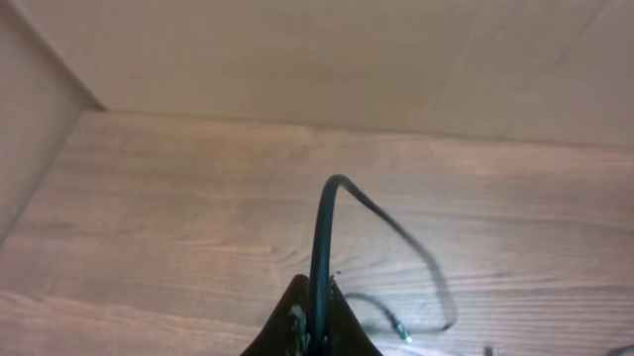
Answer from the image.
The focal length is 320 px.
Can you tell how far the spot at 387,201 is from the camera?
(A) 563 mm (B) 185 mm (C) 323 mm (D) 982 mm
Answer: A
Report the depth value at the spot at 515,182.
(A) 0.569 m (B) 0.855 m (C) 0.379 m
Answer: A
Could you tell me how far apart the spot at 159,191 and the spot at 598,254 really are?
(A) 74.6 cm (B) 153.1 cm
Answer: A
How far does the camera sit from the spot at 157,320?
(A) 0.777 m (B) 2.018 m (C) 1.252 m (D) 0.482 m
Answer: D
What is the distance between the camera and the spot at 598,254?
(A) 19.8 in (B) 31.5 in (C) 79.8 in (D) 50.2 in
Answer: A
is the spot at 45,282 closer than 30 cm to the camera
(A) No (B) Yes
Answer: A
